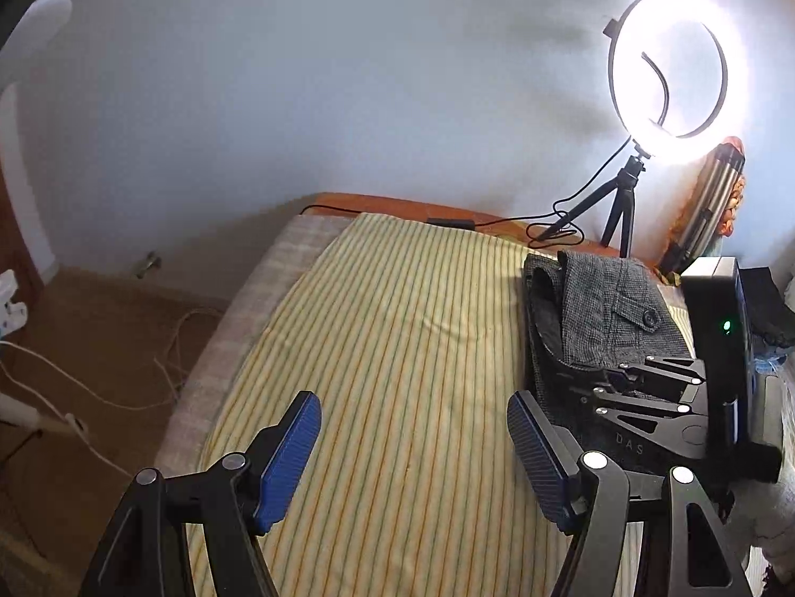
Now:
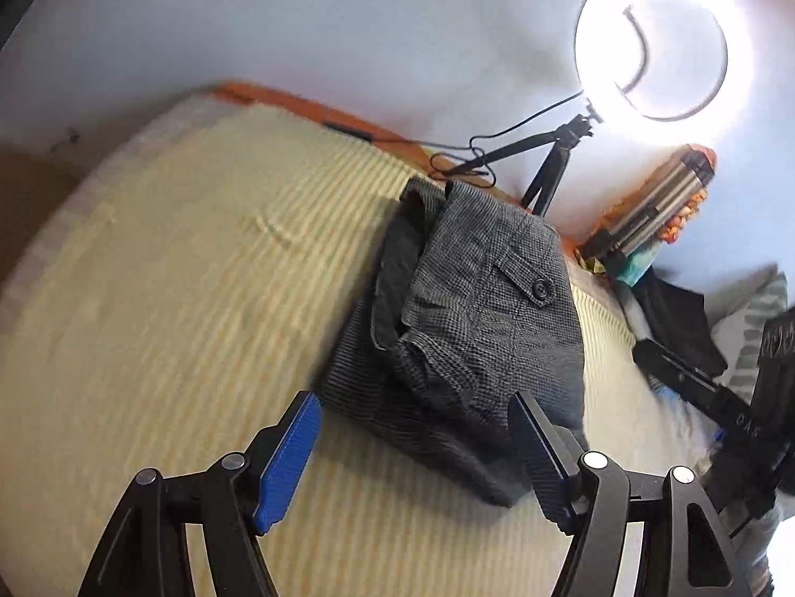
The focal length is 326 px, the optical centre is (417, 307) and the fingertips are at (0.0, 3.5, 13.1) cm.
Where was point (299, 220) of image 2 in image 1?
[458, 314]
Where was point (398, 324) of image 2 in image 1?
[566, 380]
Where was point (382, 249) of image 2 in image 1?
[532, 322]
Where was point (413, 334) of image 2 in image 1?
[578, 384]
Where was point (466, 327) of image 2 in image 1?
[609, 367]
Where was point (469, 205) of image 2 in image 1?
[582, 269]
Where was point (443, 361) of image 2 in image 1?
[604, 398]
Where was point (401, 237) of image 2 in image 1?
[540, 309]
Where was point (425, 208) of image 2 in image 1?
[552, 281]
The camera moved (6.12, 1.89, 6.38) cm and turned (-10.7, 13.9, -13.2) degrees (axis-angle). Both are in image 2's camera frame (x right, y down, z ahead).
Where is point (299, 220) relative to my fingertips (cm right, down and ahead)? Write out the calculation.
Same point in image 1: (458, 314)
Lens distortion: too large to triangulate
Estimated depth: about 24.1 cm
Right of the camera: about -9.3 cm
Down from the camera: about -6.9 cm
From the fingertips = (right, down, depth) - fingertips = (-9.3, -6.9, 24.1) - (0.0, 3.5, 13.1) = (-9.3, -10.4, 11.0) cm
Between the fingers? no
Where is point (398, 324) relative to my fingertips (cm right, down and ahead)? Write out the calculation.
Same point in image 1: (566, 380)
Lens distortion: too large to triangulate
Estimated depth: about 19.9 cm
Right of the camera = (x - centre x) * depth / focal length = (398 - 417) * 19.9 / 326 = -1.2 cm
Down from the camera = (y - centre y) * depth / focal length = (324 - 307) * 19.9 / 326 = 1.0 cm
From the fingertips = (right, down, depth) - fingertips = (-1.2, 1.0, 19.9) - (0.0, 3.5, 13.1) = (-1.2, -2.5, 6.8) cm
Between the fingers? no
